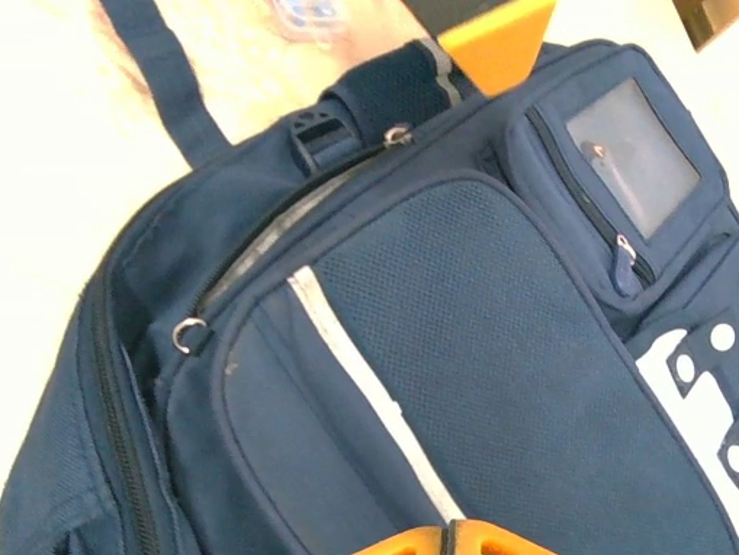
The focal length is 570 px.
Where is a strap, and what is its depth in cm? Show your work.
Position in the image: (161, 58)
Edges: (147, 84), (189, 63)
Size in the image = sqrt((189 - 147)**2 + (84 - 63)**2) = 47 px
Physical size ~ 2.4 cm
Distance from the camera = focal length * physical size / size in the image = 570 * 2.4 / 47 = 29.1 cm
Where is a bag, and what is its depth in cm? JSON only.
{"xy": [431, 304], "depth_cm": 21.9}
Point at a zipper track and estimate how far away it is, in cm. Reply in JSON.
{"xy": [642, 269], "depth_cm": 29.8}
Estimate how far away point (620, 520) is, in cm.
23.6
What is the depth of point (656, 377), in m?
0.282
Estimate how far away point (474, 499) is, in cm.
20.5
